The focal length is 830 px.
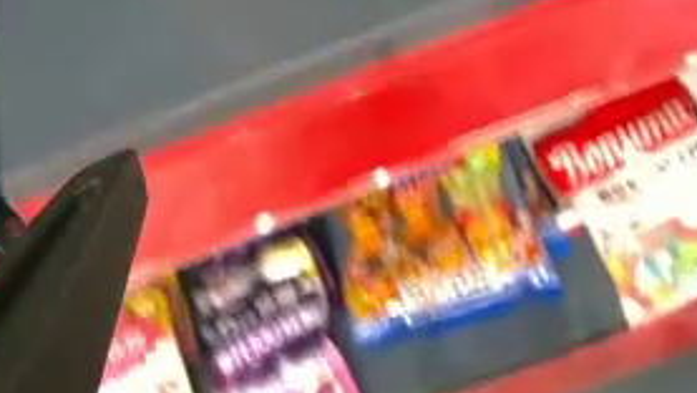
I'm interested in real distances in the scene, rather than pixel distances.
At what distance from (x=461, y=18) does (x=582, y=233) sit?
0.401m

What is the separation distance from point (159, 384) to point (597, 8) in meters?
0.482

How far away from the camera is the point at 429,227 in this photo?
61.8 centimetres

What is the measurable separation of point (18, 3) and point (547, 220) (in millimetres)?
431

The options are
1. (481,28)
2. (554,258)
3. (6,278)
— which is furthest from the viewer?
(554,258)

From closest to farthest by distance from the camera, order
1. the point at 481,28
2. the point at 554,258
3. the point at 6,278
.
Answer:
the point at 6,278 → the point at 481,28 → the point at 554,258

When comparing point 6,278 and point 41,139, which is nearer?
point 6,278

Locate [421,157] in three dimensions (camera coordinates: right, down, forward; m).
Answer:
(0.023, -0.012, 0.259)

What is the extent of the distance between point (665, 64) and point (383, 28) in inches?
3.46

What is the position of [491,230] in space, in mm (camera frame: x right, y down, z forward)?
(107, 26, 607)

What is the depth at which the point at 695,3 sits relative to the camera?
241 millimetres

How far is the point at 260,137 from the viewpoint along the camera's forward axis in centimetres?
25.0

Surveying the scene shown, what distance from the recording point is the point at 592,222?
598 mm

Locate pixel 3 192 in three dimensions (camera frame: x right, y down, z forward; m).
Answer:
(-0.106, -0.001, 0.263)

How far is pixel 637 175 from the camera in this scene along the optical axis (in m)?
0.589

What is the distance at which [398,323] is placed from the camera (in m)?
0.597

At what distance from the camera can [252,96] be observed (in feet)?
0.827

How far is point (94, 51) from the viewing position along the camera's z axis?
275 mm

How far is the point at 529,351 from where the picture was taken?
58.9cm

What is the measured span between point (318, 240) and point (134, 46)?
0.394 metres

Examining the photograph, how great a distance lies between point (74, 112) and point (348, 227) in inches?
15.15

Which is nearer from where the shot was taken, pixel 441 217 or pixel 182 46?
pixel 182 46

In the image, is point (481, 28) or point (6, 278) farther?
point (481, 28)
